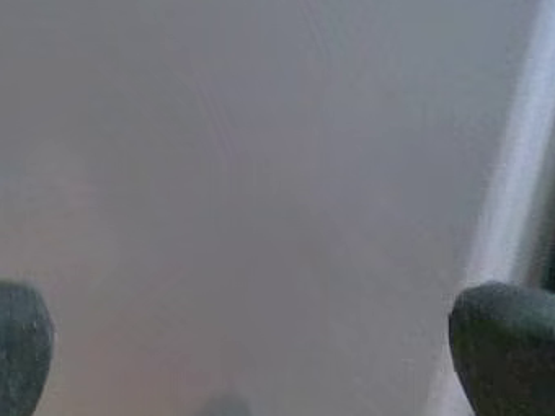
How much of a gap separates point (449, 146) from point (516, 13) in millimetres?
33

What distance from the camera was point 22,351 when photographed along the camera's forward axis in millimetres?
83

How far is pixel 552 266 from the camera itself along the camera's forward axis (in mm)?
173

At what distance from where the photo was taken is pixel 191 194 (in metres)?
0.19

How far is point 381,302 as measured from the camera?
0.18 m

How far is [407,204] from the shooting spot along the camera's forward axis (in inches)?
6.83

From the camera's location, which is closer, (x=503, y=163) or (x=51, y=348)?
(x=51, y=348)

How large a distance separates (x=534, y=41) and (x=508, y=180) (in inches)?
1.28

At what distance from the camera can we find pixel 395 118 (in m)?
0.17

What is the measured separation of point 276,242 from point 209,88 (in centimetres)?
4.6

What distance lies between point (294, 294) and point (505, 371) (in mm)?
98

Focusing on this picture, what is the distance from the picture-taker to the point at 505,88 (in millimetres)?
166

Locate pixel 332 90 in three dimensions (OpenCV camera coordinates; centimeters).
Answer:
(1.3, -3.0, 17.4)

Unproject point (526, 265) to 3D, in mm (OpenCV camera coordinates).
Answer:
(61, 14, 172)

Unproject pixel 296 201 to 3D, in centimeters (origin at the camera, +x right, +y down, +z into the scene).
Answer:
(0.4, -0.1, 17.9)

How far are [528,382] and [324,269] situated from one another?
0.324ft

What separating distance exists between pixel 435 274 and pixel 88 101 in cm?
10.8

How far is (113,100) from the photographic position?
0.19 meters

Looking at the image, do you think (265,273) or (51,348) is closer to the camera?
(51,348)

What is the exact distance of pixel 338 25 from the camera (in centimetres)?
17.1
